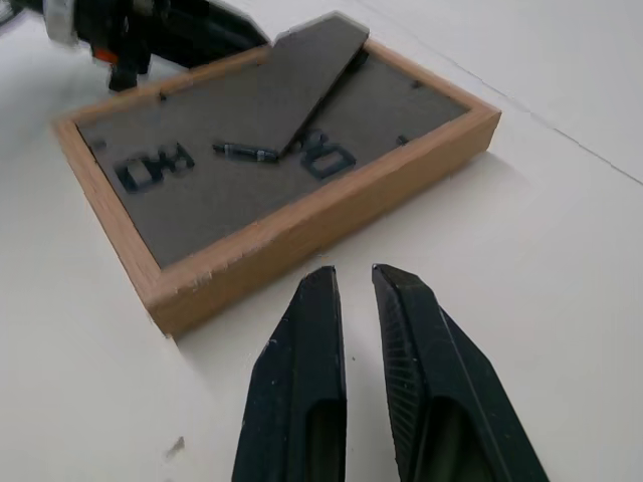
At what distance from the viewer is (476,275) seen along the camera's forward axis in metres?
0.15

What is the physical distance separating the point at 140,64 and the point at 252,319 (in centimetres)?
15.8

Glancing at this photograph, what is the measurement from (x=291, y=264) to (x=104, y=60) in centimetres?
15.4

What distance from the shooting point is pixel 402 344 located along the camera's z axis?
0.231ft

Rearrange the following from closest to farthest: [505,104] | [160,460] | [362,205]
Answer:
[160,460], [362,205], [505,104]

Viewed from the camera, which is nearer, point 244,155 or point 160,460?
point 160,460

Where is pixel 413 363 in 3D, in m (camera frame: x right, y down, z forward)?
(0.016, 0.020, 0.064)

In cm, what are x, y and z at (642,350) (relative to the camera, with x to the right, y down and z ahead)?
(11.2, 3.8, 13.5)

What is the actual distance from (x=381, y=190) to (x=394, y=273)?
0.239 feet

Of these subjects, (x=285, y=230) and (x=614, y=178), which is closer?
(x=285, y=230)

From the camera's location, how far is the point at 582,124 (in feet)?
0.70

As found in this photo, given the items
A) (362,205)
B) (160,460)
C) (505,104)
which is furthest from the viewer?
(505,104)

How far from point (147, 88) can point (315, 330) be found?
169mm

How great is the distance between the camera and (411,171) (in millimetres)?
162

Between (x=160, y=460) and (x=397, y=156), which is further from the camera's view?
(x=397, y=156)

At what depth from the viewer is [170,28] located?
205 millimetres

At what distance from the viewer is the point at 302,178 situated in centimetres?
15.2

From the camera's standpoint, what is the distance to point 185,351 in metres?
0.13

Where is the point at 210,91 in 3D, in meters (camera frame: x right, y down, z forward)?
(-0.051, -0.071, 0.189)

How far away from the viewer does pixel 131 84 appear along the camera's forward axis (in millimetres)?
212

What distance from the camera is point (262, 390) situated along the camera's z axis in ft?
0.20

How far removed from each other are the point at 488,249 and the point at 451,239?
0.049ft

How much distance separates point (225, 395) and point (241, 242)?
4.9 cm
